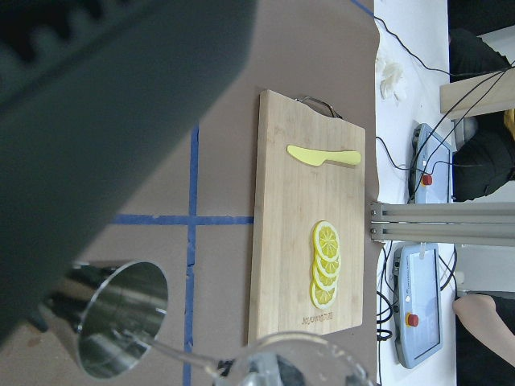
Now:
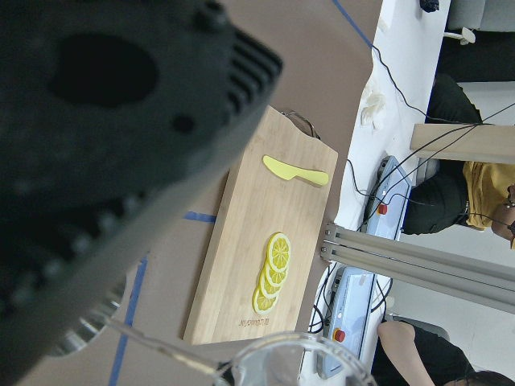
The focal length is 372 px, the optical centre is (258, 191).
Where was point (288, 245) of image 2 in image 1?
[334, 232]
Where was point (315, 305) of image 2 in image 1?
[379, 292]
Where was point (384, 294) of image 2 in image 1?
[450, 269]
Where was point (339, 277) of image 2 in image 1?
[398, 260]
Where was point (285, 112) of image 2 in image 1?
[299, 99]
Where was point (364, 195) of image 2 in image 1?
[404, 170]
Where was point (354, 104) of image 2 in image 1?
[369, 78]
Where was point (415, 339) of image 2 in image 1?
[497, 309]
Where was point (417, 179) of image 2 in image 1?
[457, 143]
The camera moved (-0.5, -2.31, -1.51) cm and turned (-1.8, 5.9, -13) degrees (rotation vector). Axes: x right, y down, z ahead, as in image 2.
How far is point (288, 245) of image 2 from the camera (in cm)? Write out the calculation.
Match in image 1: (334, 232)
Lens distortion: small
With the camera's turn undone = (334, 232) rotated by (1.8, -5.9, 13) degrees = (285, 231)
Parallax in y = 231 - 245 = -14 px
Pixels from centre = 231 - 191 = 40 px
Depth = (focal length * move down - pixels from centre * move ahead) / parallax = (372 * (-2.31) - 40 * (-1.51)) / (-14) = (-859.32 - (-60.4)) / (-14) = -798.92 / (-14) = 57.1 cm
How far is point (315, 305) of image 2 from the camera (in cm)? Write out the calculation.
Match in image 1: (379, 292)
Lens distortion: small
With the camera's turn undone = (379, 292) rotated by (1.8, -5.9, 13) degrees = (314, 297)
Parallax in y = 297 - 305 = -8 px, too small to triangulate
Depth ~ 91.5 cm
